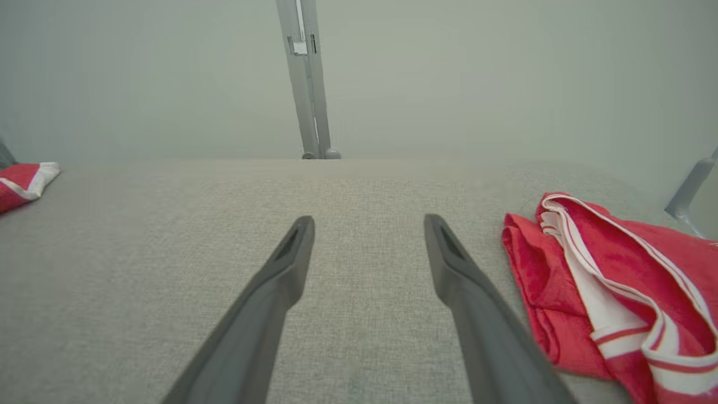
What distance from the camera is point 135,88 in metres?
0.622

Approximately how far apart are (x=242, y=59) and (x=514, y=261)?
0.619 m

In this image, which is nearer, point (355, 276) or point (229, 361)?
point (229, 361)

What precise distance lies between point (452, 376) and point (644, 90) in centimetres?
70.8

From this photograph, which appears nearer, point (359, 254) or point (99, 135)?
point (359, 254)

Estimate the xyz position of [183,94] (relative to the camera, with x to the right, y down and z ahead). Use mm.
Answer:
(-404, -245, 623)

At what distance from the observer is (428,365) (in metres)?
0.172

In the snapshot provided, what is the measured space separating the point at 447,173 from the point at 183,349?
0.324m

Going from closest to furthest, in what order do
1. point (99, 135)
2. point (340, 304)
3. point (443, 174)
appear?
point (340, 304) < point (443, 174) < point (99, 135)

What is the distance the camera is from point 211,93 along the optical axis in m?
0.619

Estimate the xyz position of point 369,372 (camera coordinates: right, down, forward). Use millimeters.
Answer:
(7, 107, 170)

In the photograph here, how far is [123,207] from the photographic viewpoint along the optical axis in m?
0.319

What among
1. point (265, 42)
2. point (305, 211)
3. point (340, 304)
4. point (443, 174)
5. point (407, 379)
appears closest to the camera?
point (407, 379)

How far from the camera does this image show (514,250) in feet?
0.741

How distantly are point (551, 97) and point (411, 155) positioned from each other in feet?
1.009

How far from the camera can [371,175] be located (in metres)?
0.357

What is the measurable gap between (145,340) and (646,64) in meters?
0.844

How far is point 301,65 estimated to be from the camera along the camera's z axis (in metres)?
0.570

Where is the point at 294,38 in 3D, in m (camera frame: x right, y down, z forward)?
(-0.128, -0.324, 0.547)

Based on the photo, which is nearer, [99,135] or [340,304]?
[340,304]

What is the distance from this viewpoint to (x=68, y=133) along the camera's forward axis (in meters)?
0.700

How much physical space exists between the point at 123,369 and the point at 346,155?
0.573m

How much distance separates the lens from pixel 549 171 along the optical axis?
0.367 metres
